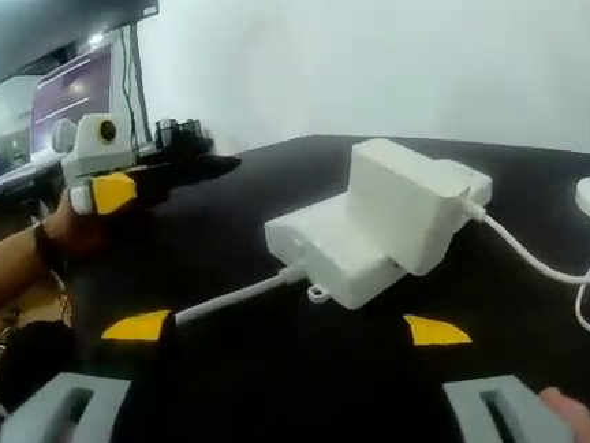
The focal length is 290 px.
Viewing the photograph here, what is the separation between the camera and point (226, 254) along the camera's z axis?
23.0cm

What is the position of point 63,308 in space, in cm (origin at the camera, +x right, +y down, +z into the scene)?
(-17.7, 7.4, 16.3)

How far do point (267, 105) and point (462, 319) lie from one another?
98.5cm

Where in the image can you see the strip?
(328,253)

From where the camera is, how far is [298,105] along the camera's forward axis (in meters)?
0.866

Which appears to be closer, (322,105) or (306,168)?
(306,168)

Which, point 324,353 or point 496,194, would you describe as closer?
point 324,353

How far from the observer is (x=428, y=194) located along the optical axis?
0.118 metres

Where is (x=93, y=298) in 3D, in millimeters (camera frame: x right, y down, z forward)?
(-153, 65, 178)

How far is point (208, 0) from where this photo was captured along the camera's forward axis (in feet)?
3.271

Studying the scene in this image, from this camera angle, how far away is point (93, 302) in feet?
0.567

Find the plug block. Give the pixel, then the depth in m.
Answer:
(403, 205), 0.132 m

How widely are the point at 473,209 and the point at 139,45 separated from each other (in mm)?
2700

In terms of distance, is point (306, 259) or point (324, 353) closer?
point (324, 353)

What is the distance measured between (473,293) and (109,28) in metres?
0.734

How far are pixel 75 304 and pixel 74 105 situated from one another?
594mm

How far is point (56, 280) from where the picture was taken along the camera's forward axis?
199 millimetres

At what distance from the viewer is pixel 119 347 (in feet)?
0.258

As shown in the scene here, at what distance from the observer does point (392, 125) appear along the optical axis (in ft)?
2.164
